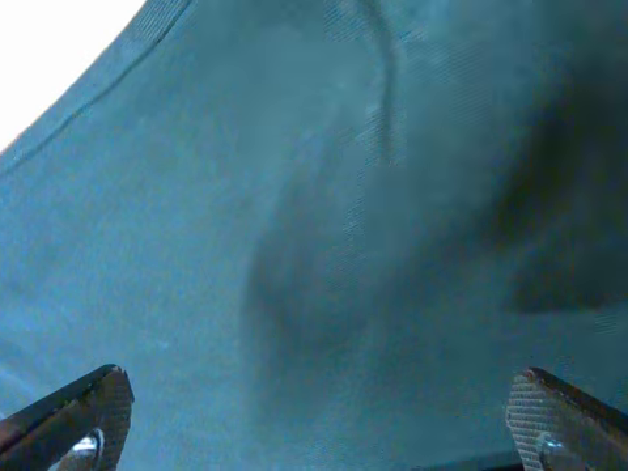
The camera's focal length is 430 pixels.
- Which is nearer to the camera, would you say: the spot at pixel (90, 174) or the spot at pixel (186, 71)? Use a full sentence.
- Of the spot at pixel (90, 174) and the spot at pixel (186, 71), the one in front from the camera's view is the spot at pixel (186, 71).
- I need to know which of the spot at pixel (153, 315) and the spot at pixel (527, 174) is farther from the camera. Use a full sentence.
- Depth comparison of the spot at pixel (153, 315) and the spot at pixel (527, 174): the farther is the spot at pixel (153, 315).
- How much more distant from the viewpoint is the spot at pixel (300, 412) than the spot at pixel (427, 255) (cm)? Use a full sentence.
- The spot at pixel (300, 412) is farther from the camera than the spot at pixel (427, 255) by 3.7cm.
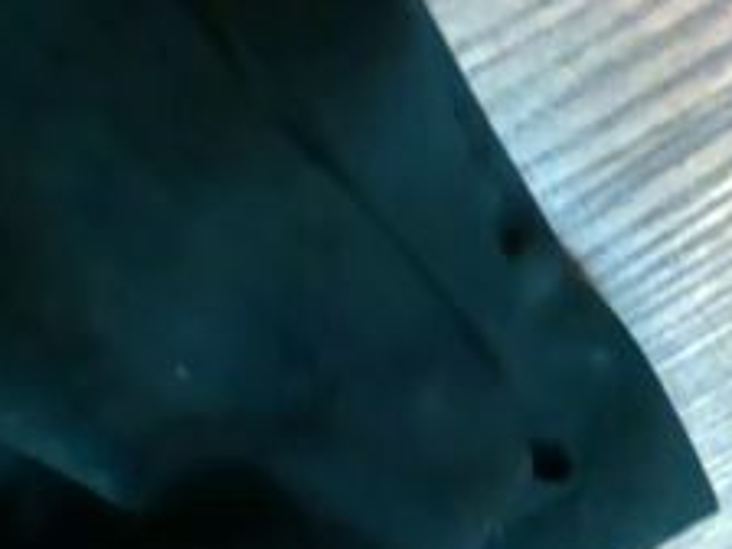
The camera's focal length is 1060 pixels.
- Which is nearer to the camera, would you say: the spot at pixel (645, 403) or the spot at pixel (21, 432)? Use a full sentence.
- Of the spot at pixel (645, 403) and the spot at pixel (21, 432), the one in front from the camera's view is the spot at pixel (21, 432).
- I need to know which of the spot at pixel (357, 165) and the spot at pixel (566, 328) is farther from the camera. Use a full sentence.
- Depth comparison of the spot at pixel (357, 165) and the spot at pixel (566, 328): the farther is the spot at pixel (566, 328).
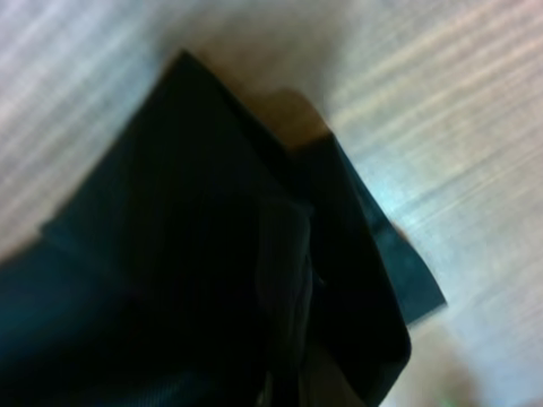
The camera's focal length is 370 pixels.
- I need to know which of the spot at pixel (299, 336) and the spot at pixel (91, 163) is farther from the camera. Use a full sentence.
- Depth comparison of the spot at pixel (299, 336) and the spot at pixel (91, 163): the farther is the spot at pixel (91, 163).
